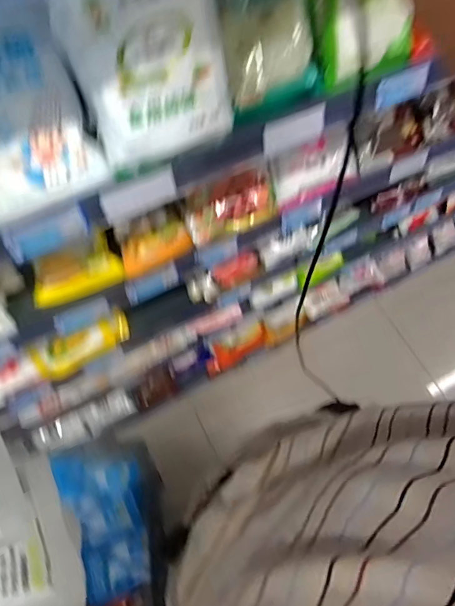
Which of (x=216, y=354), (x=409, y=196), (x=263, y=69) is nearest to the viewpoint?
(x=263, y=69)

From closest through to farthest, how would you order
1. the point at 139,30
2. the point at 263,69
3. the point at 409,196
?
1. the point at 139,30
2. the point at 263,69
3. the point at 409,196

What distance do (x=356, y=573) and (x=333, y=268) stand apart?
99.4 cm

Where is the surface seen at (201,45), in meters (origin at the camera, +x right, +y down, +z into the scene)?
(-0.025, -0.246, 0.410)

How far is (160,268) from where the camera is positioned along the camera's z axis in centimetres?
68.7

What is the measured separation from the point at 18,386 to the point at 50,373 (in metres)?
0.063

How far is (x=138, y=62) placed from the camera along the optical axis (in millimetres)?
393

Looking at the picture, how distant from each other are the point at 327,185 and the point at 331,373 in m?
0.810

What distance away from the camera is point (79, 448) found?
802 mm

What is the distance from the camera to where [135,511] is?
83.6 centimetres

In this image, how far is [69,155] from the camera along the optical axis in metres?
0.441

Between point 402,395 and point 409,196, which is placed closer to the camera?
point 409,196

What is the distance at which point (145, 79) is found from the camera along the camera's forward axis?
15.83 inches

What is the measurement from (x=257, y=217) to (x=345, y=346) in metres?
0.798

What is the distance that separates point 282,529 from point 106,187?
0.370 metres

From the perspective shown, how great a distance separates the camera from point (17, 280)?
0.635 meters

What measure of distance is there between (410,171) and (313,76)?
420 mm

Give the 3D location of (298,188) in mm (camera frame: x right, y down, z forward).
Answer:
(120, -194, 724)

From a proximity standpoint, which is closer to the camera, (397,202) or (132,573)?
(132,573)

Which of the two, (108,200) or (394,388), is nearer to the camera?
(108,200)

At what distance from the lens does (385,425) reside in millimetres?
324

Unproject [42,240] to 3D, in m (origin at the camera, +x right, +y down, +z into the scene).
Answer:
(-0.200, -0.068, 0.465)

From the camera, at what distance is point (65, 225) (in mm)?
465
